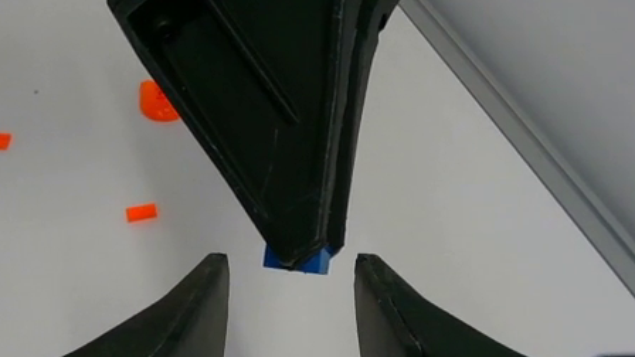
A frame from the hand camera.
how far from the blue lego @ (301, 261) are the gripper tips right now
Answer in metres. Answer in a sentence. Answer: The distance separating the blue lego @ (301, 261) from the fingertips is 0.008 metres.
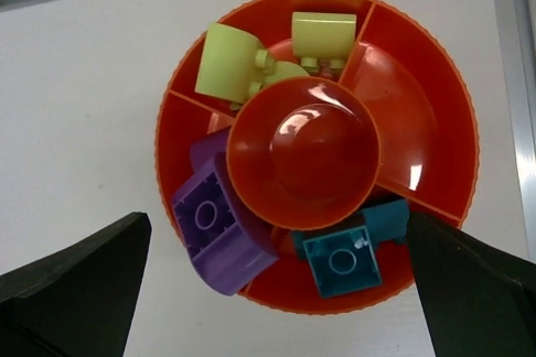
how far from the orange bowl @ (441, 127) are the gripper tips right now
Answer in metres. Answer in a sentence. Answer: The distance separating the orange bowl @ (441, 127) from the fingertips is 0.114 metres.
